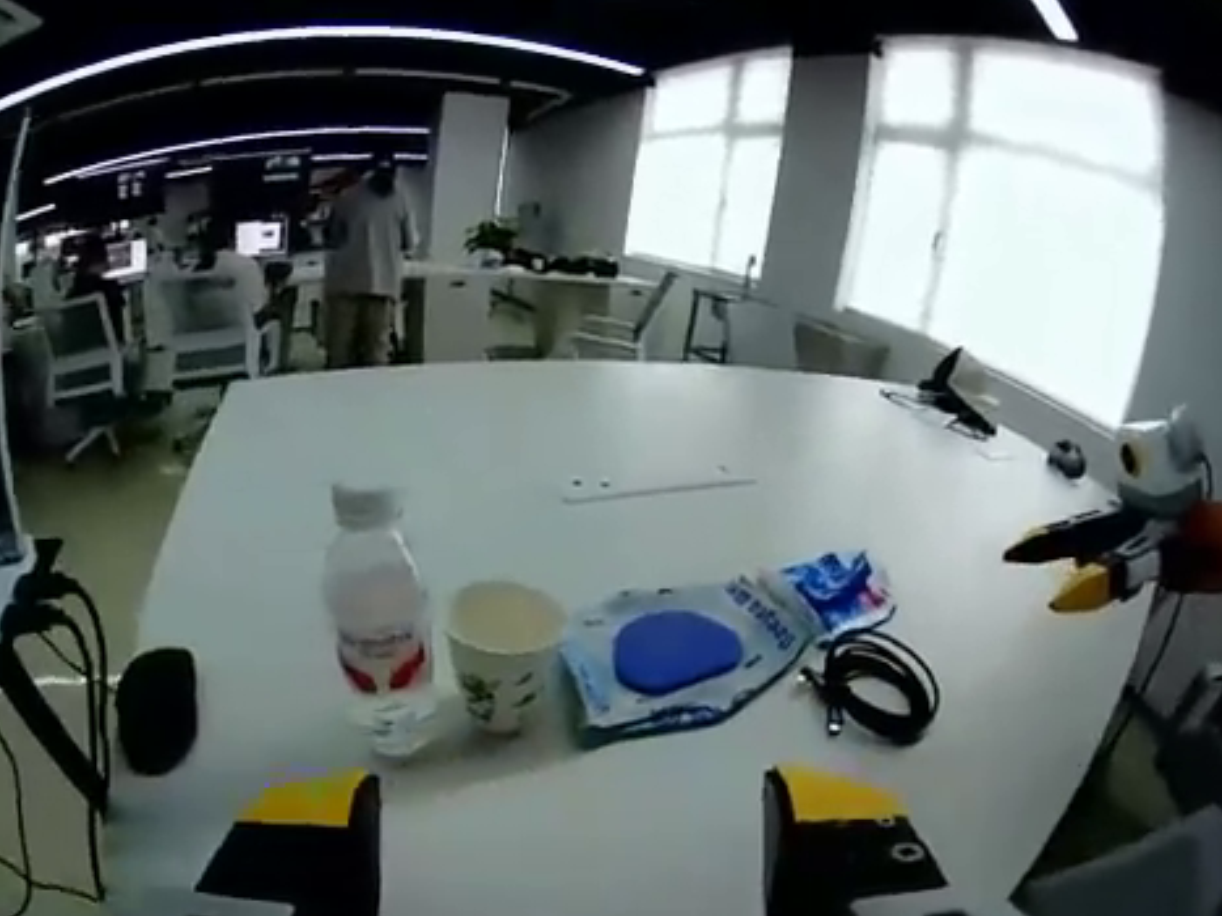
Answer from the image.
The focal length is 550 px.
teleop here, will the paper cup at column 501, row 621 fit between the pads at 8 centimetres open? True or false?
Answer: true
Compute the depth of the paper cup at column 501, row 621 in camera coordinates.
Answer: About 32.8 centimetres.
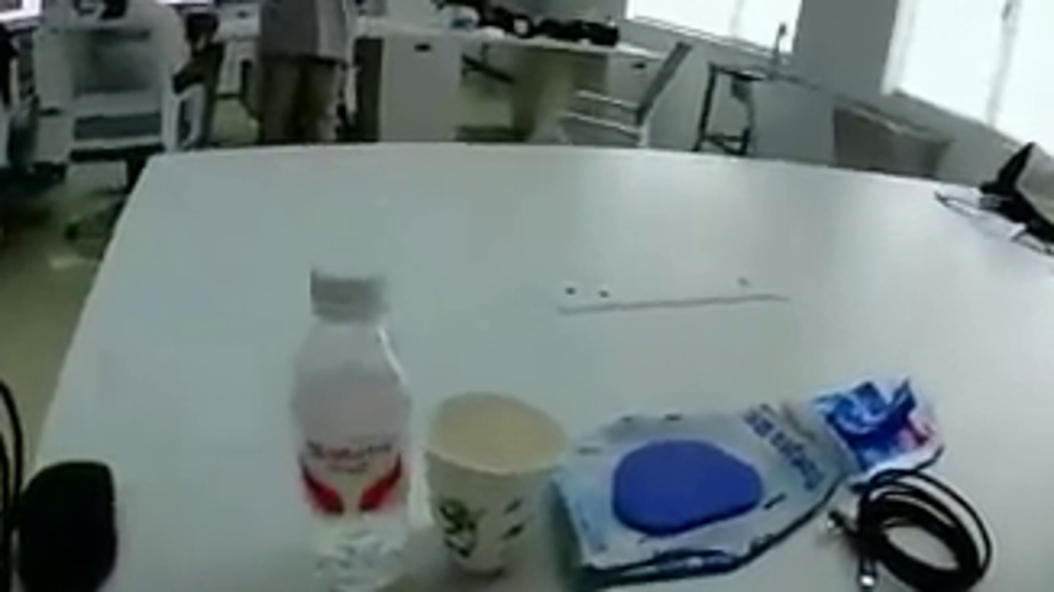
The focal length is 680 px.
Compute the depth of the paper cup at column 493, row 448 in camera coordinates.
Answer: About 34.9 centimetres.
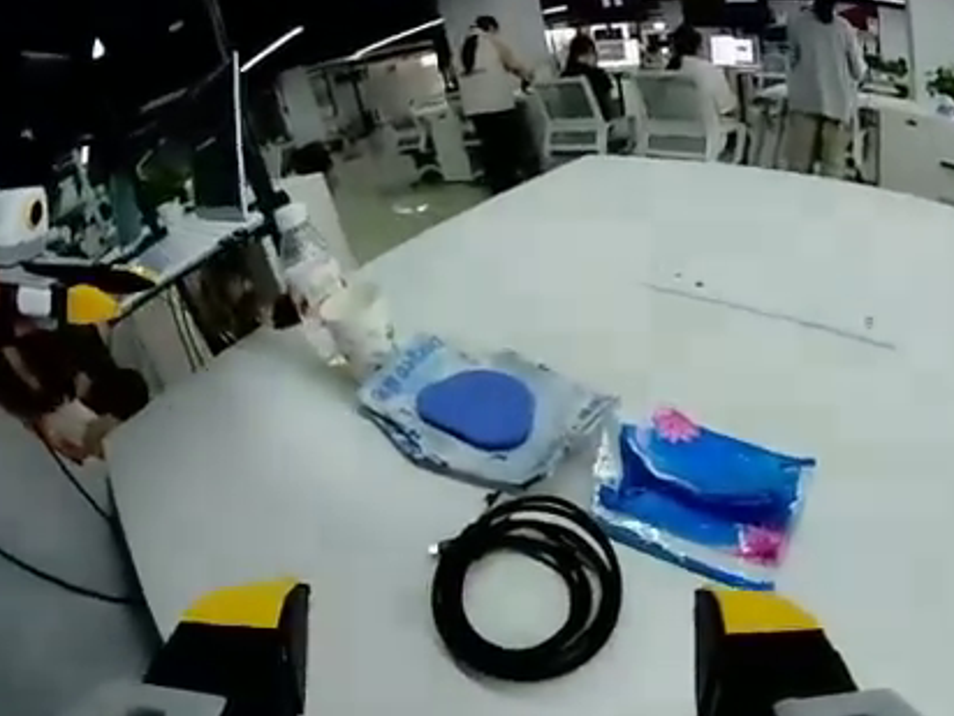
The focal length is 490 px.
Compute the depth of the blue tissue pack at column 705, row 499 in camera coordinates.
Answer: About 27.0 centimetres.
